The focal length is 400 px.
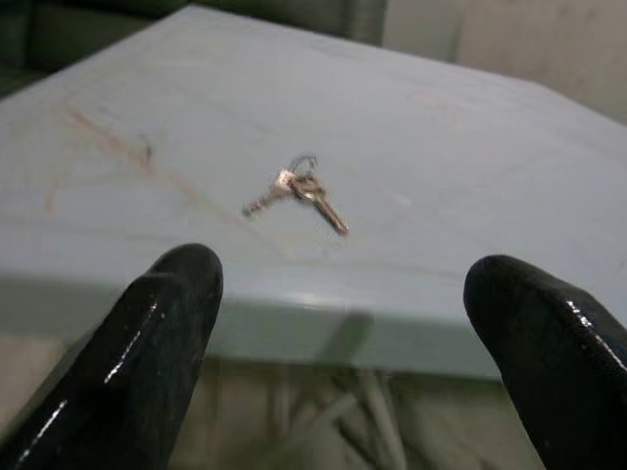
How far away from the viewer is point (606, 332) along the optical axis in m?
0.07

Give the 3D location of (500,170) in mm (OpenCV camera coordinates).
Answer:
(163, -55, 351)

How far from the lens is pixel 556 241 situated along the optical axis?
260 millimetres

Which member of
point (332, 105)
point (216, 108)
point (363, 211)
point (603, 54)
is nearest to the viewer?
point (363, 211)

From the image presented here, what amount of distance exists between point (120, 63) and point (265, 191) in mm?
273

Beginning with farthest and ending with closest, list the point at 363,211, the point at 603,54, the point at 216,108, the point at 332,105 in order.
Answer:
the point at 603,54, the point at 332,105, the point at 216,108, the point at 363,211

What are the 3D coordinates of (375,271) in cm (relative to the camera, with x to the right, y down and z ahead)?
(2.9, 1.9, 19.6)

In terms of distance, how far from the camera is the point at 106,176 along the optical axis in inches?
8.60

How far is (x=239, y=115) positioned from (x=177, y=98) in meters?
0.06

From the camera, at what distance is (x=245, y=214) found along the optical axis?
213 millimetres

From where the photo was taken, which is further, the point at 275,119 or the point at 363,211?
the point at 275,119

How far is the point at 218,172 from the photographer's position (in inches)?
9.65

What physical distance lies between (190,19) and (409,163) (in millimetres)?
544

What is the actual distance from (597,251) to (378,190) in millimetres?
151

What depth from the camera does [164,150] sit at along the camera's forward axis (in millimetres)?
258

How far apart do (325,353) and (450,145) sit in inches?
10.97

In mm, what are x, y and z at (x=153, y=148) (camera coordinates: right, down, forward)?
(-106, -55, 256)

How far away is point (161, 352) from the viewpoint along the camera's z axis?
0.07 m

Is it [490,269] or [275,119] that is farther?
[275,119]

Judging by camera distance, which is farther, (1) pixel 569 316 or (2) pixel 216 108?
(2) pixel 216 108

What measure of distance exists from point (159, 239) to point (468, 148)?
313mm

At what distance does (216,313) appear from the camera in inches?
3.84

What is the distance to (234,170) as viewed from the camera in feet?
0.82
